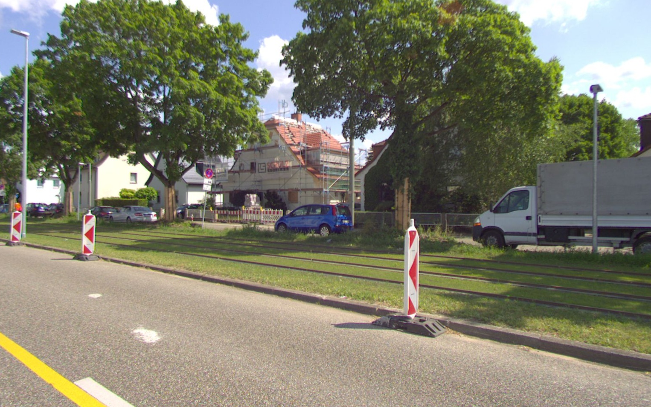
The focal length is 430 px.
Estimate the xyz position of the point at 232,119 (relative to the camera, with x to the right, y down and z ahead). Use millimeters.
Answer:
(-5631, -4904, 25251)

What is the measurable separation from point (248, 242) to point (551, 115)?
11.6 meters

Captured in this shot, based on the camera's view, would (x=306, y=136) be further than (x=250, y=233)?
Yes

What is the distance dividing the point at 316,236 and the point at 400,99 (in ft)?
20.9

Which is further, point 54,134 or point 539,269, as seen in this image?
point 54,134

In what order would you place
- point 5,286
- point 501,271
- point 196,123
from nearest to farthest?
point 5,286 < point 501,271 < point 196,123

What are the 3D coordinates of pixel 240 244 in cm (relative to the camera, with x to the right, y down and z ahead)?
(-335, 155, 1654)

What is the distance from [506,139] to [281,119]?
2642cm

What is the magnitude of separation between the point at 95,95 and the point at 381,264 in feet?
67.5

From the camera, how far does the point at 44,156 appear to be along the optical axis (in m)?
40.8

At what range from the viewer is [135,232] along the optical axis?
23.4m

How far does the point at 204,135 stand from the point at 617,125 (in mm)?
35949

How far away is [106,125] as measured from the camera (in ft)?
85.7

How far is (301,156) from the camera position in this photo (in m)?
39.3

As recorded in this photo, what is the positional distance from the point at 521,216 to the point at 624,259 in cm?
343

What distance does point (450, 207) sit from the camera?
2972 cm

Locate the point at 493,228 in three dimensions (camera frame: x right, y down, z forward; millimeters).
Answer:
(5639, 814, 14703)

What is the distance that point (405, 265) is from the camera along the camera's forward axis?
10.8 m

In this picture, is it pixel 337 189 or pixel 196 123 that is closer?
pixel 196 123

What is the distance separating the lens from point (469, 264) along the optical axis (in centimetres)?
1108

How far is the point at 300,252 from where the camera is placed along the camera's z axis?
13.7m

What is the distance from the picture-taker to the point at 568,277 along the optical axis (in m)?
9.13

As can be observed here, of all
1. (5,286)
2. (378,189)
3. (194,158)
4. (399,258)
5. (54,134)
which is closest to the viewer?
(5,286)
